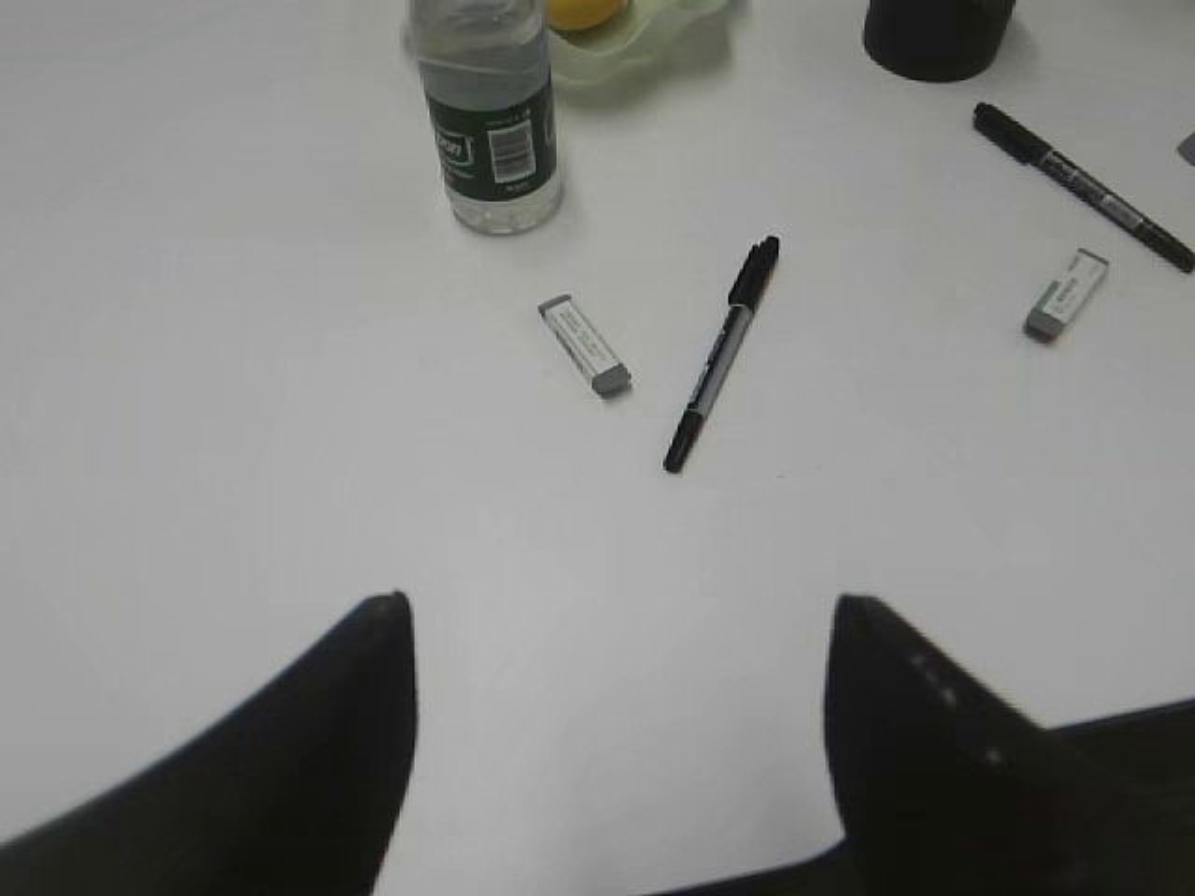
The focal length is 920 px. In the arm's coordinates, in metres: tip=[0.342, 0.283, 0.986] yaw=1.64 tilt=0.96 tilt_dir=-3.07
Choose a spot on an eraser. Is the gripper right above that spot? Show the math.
Eraser: pixel (590, 353)
Going straight down, the gripper lands at: (607, 886)
Gap right in the picture ≈ -0.007 m
Gap up in the picture ≈ 0.211 m
Picture right, in the arm's axes = (cos(yaw), sin(yaw)) = (cos(1.64), sin(1.64)) = (-0.069, 0.998)
Picture up, in the arm's axes = (-sin(yaw), cos(yaw)) = (-0.998, -0.069)
Move = gap right · picture right + gap up · picture up = -0.007 · (-0.069, 0.998) + 0.211 · (-0.998, -0.069) = (-0.210, -0.022) m
New position = tip + move = (0.342, 0.283) + (-0.210, -0.022) = (0.132, 0.261) m
Length of the move = √((-0.210)² + (-0.022)²) = 0.211 m
Lined up (within 0.02 m)? 0.211 ≥ 0.02, so no
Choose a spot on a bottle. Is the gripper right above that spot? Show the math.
Bottle: pixel (478, 47)
Going straight down, the gripper lands at: (607, 886)
Gap right in the picture ≈ -0.053 m
Gap up in the picture ≈ 0.299 m
Picture right, in the arm's axes = (cos(yaw), sin(yaw)) = (cos(1.64), sin(1.64)) = (-0.069, 0.998)
Picture up, in the arm's axes = (-sin(yaw), cos(yaw)) = (-0.998, -0.069)
Move = gap right · picture right + gap up · picture up = -0.053 · (-0.069, 0.998) + 0.299 · (-0.998, -0.069) = (-0.295, -0.074) m
New position = tip + move = (0.342, 0.283) + (-0.295, -0.074) = (0.047, 0.209) m
Length of the move = √((-0.295)² + (-0.074)²) = 0.304 m
Lined up (within 0.02 m)? 0.304 ≥ 0.02, so no
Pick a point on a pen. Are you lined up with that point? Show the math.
Pen: pixel (760, 260)
Going straight down, the gripper lands at: (607, 886)
Gap right in the picture ≈ 0.074 m
Gap up in the picture ≈ 0.268 m
Picture right, in the arm's axes = (cos(yaw), sin(yaw)) = (cos(1.64), sin(1.64)) = (-0.069, 0.998)
Picture up, in the arm's axes = (-sin(yaw), cos(yaw)) = (-0.998, -0.069)
Move = gap right · picture right + gap up · picture up = 0.074 · (-0.069, 0.998) + 0.268 · (-0.998, -0.069) = (-0.273, 0.055) m
New position = tip + move = (0.342, 0.283) + (-0.273, 0.055) = (0.069, 0.338) m
Length of the move = √((-0.273)² + 0.055²) = 0.278 m
Lined up (within 0.02 m)? 0.278 ≥ 0.02, so no
